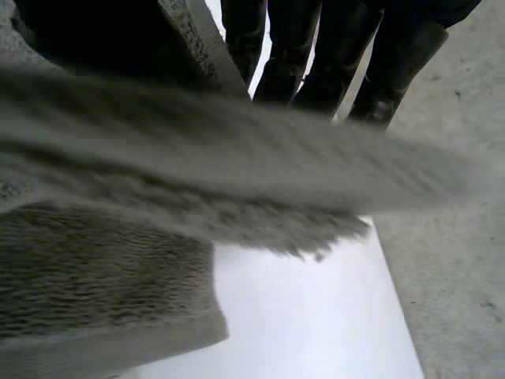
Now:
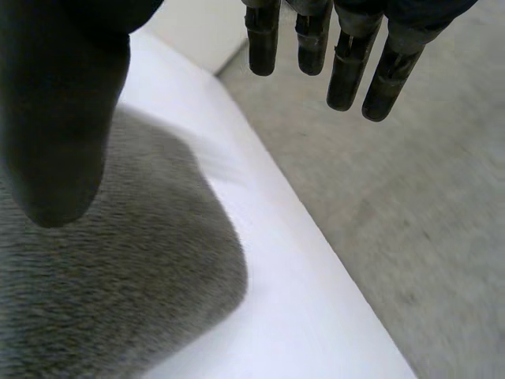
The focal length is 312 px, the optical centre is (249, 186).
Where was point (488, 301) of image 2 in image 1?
out of view
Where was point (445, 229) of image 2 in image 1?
[487, 86]
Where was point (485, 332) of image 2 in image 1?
[486, 219]
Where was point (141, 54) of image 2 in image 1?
out of view
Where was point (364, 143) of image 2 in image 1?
out of view
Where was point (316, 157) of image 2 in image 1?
out of view
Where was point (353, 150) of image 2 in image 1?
out of view
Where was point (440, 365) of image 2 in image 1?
[415, 247]
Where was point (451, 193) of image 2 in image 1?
out of view
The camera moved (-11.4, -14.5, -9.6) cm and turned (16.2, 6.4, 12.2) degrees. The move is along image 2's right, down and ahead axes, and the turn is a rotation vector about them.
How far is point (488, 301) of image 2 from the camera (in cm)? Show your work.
Same point in image 1: out of view, so can't triangulate
Depth ≈ 51.4 cm
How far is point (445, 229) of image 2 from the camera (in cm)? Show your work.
Same point in image 1: (487, 86)
Lens distortion: small
With the camera's turn undone = (487, 86) rotated by (-16.2, -6.4, -12.2) degrees = (410, 143)
Parallax in y = 143 - 229 = -86 px
Pixels from centre = 143 - 186 = -43 px
Depth = (focal length * move down - pixels from centre * move ahead) / parallax = (312 * (-14.5) - (-43) * (-9.6)) / (-86) = (-4524 - 412.8) / (-86) = -4936.8 / (-86) = 57.4 cm
